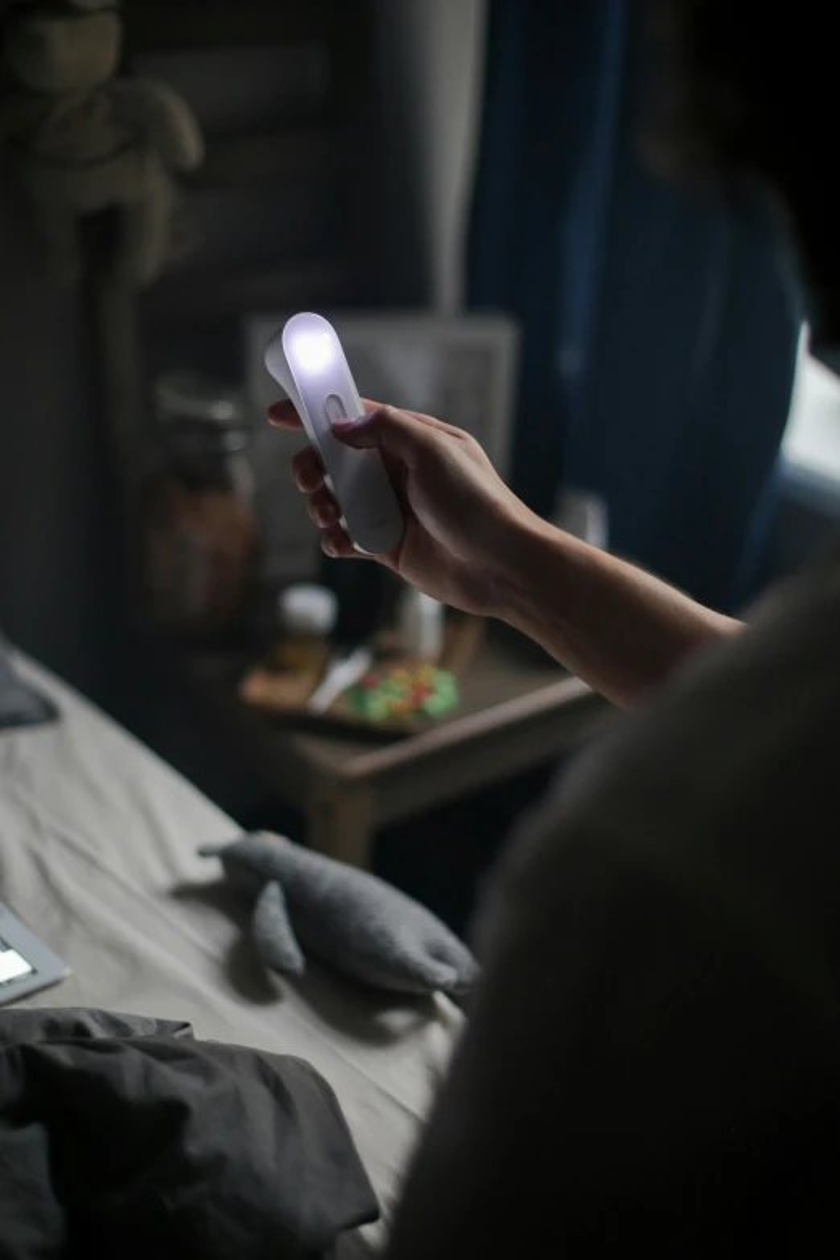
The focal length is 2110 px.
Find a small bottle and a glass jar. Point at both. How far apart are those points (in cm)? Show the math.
Small bottle: pixel (304, 626), depth ≈ 206.6 cm
Glass jar: pixel (200, 512), depth ≈ 205.1 cm
Offset in the image plane ≈ 15.0 cm
Depth offset = 206.6 - 205.1 = 1.5 cm
Straight-line distance = √(offset in the image plane² + depth offset²) = √(15.0² + 1.5²) = 15.1 cm
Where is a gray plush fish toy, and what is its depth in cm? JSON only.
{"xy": [341, 919], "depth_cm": 156.9}
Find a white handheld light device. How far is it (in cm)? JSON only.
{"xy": [317, 412], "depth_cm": 154.2}
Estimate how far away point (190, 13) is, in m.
2.041
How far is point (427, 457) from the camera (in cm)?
154.5
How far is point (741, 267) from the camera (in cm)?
210.7
